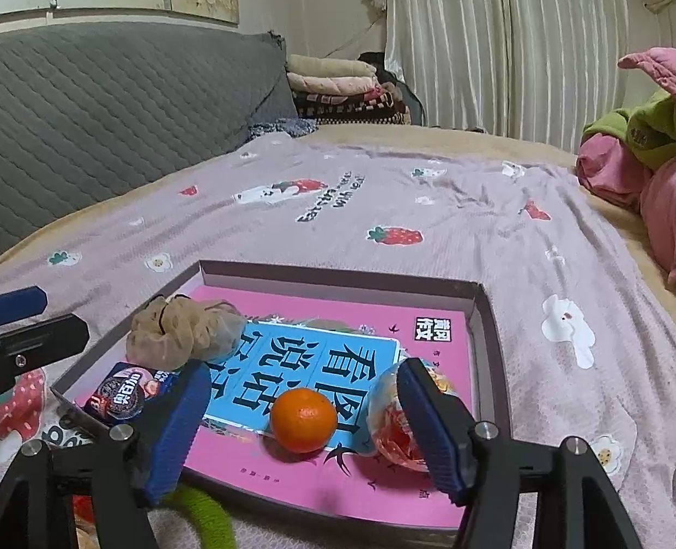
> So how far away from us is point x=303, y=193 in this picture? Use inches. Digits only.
23.9
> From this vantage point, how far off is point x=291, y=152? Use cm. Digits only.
90.8
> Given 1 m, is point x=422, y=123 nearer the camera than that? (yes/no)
no
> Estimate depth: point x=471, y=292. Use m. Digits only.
0.295
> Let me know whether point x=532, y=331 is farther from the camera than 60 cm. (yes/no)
no
